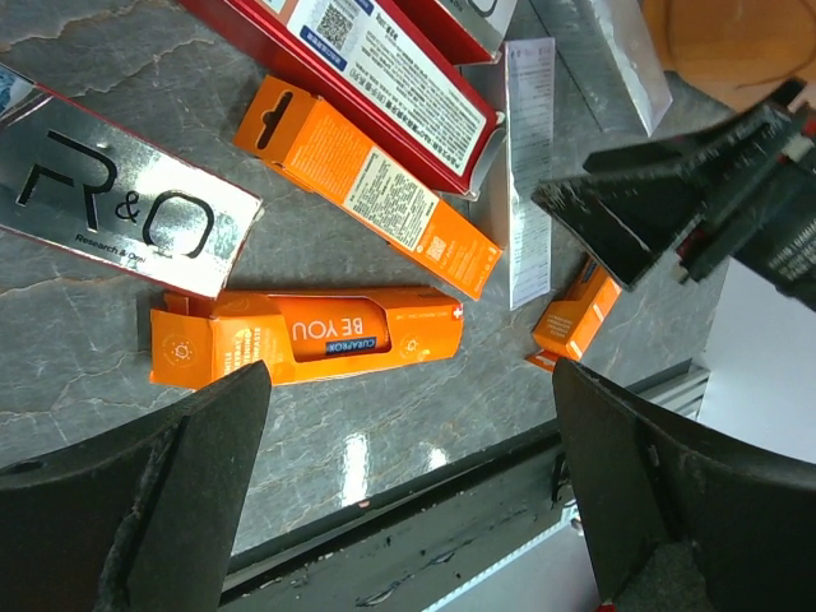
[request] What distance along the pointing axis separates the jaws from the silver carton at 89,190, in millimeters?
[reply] 59 millimeters more.
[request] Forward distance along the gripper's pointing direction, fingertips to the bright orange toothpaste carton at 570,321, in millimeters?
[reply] That'd be 176 millimeters.
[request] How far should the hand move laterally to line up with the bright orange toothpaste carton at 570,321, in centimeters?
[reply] About 13.2 centimeters right.
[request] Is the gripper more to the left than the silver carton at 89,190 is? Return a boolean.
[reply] false
